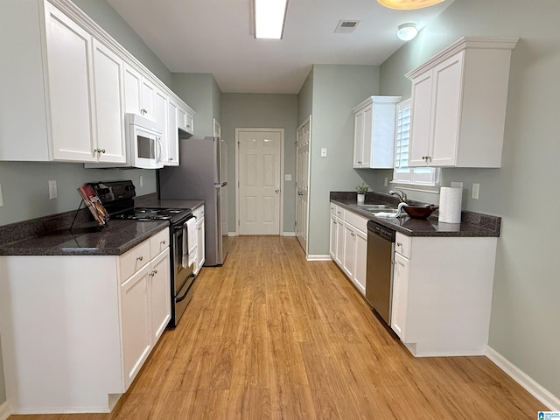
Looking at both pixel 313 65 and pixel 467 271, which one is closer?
pixel 467 271

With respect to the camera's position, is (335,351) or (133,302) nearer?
(133,302)

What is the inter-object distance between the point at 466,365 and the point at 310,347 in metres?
1.08

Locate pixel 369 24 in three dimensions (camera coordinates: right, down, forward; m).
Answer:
(0.89, -1.85, 3.23)

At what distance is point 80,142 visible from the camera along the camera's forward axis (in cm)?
180

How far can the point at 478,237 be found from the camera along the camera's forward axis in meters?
2.28

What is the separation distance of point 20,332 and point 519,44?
3.38 m

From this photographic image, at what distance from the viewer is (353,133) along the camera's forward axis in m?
4.57

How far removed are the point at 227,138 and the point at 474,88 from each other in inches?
190

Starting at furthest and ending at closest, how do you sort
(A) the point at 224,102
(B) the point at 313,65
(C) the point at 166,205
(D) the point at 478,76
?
1. (A) the point at 224,102
2. (B) the point at 313,65
3. (C) the point at 166,205
4. (D) the point at 478,76

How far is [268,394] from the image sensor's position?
1931 millimetres

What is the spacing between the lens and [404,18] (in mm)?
3113

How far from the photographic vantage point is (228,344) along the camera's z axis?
247 cm

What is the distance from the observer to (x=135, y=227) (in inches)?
89.2

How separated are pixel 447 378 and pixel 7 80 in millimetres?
2974

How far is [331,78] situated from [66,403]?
4.38 metres

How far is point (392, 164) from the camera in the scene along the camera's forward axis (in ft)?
13.0

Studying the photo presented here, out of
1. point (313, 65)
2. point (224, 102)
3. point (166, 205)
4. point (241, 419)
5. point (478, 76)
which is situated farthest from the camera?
point (224, 102)

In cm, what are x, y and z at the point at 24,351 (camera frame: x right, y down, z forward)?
(-133, 73, 168)

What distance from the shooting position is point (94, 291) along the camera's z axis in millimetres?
1680

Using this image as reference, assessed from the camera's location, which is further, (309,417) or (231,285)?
(231,285)

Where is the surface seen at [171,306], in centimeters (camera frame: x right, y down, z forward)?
(-89, 79, 264)

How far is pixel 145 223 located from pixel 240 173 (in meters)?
4.17
